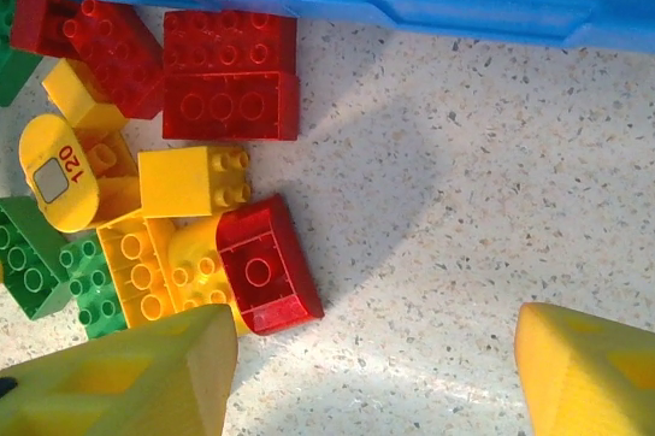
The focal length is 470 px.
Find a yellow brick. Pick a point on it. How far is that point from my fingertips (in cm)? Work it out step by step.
Where the fingertips would meet: at (374, 328), depth ≈ 9.3 cm
Yellow brick: at (195, 181), depth ≈ 21.3 cm
Forward = object depth − fingertip depth = 21.3 − 9.3 = 12.0 cm
Right of the fingertips ≈ -7.9 cm
Down from the fingertips ≈ -2.2 cm
Straight-line distance = √(forward² + right² + down²) = √(12.0² + (-7.9)² + (-2.2)²) = 14.5 cm
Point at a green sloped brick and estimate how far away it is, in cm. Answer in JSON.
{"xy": [17, 233], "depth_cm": 25.9}
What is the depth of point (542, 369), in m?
0.08
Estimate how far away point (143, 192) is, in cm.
22.0
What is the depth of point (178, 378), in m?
0.07
